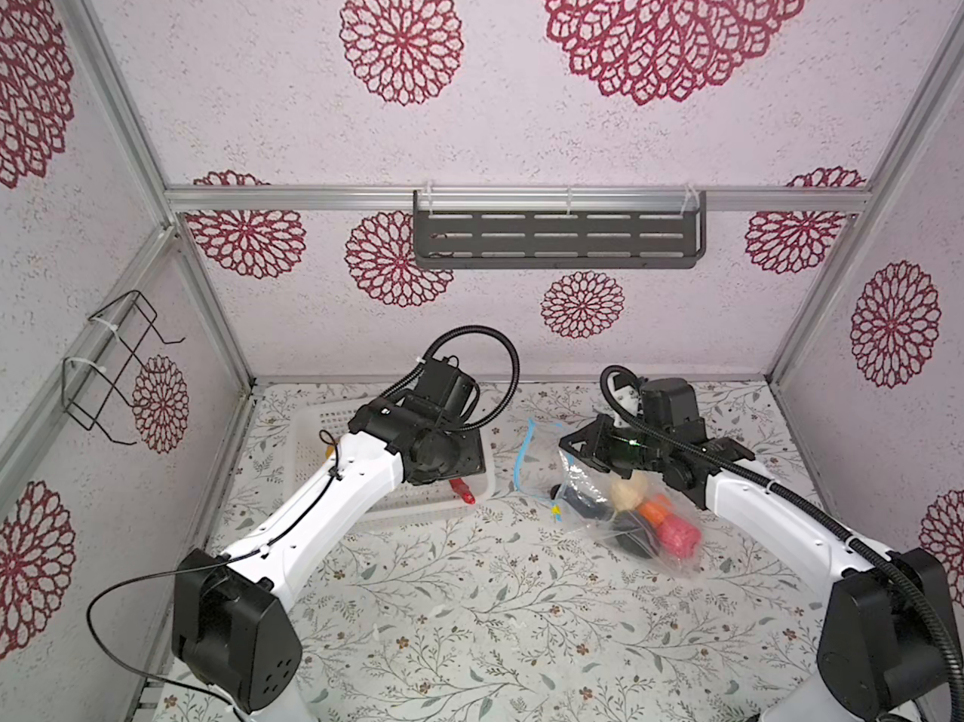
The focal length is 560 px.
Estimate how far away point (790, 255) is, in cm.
105.9
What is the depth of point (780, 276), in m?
1.093
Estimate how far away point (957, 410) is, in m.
0.821
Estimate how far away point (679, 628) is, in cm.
88.5
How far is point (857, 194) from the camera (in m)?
0.952
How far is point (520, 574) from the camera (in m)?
0.944
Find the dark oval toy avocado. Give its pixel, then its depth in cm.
(638, 545), 88.2 cm
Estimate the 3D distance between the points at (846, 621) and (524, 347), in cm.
86.8
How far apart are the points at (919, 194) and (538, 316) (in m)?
0.652
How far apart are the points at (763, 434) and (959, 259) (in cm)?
43.5
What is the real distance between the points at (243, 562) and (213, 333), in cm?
82.7
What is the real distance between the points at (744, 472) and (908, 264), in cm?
60.1
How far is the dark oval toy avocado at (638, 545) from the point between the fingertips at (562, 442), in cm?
20.4
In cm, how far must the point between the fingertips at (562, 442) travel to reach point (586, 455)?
10.6
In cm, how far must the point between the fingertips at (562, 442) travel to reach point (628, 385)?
13.6
